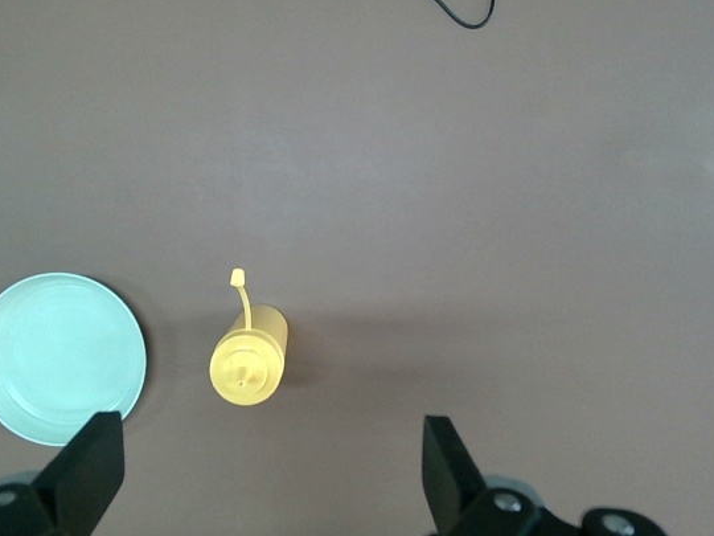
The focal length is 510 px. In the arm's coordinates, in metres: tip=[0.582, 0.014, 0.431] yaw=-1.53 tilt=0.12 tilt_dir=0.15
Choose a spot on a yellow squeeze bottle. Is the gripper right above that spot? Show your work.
Yellow squeeze bottle: pixel (247, 359)
Spot straight below the gripper: (304, 295)
Gap right in the picture ≈ -0.045 m
Gap up in the picture ≈ -0.036 m
Picture right, in the arm's axes = (cos(yaw), sin(yaw)) = (cos(-1.53), sin(-1.53)) = (0.041, -0.999)
Picture up, in the arm's axes = (-sin(yaw), cos(yaw)) = (0.999, 0.041)
Move = gap right × picture right + gap up × picture up = -0.045 × (0.041, -0.999) + (-0.036) × (0.999, 0.041) = (-0.038, 0.043) m
Target = tip + move = (0.582, 0.014) + (-0.038, 0.043) = (0.544, 0.057) m
Length of the move = √((-0.038)² + 0.043²) = 0.057 m
Lined up (within 0.02 m)? 0.057 ≥ 0.02, so no
